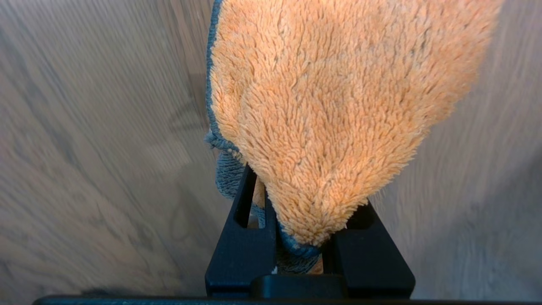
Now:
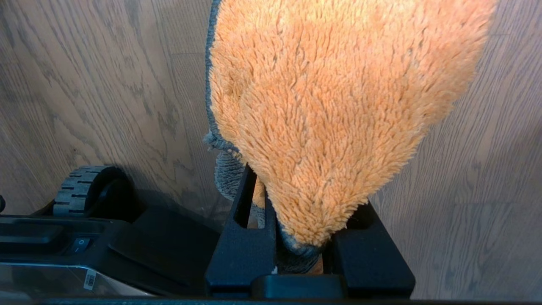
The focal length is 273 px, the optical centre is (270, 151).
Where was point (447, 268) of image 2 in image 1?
[459, 291]
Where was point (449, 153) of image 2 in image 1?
[446, 202]
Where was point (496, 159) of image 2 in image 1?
[494, 196]
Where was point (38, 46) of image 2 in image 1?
out of view
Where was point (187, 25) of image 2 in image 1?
[134, 151]
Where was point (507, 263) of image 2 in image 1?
[517, 273]
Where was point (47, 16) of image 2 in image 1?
out of view
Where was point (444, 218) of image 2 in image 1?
[450, 254]
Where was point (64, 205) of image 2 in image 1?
out of view
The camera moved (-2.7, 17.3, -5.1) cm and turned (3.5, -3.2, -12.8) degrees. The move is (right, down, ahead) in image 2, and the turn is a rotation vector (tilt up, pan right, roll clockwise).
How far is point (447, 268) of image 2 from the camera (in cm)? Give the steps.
Match in image 1: (459, 291)
Lens distortion: small
Without the rotation = (459, 291) rotated by (-3.5, 3.2, 12.8) degrees = (449, 363)
Parallax in y = 363 - 268 = 95 px
Pixels from centre = 363 - 151 = 212 px
Depth = (focal length * move down - pixels from centre * move ahead) / parallax = (273 * 17.3 - 212 * (-5.1)) / 95 = (4722.9 - (-1081.2)) / 95 = 5804.1 / 95 = 61.1 cm
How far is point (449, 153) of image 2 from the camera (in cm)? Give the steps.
Match in image 1: (446, 202)
Lens distortion: small
Without the rotation = (446, 202) rotated by (-3.5, 3.2, 12.8) degrees = (453, 264)
Parallax in y = 264 - 153 = 111 px
Pixels from centre = 264 - 151 = 113 px
Depth = (focal length * move down - pixels from centre * move ahead) / parallax = (273 * 17.3 - 113 * (-5.1)) / 111 = (4722.9 - (-576.3)) / 111 = 5299.2 / 111 = 47.7 cm
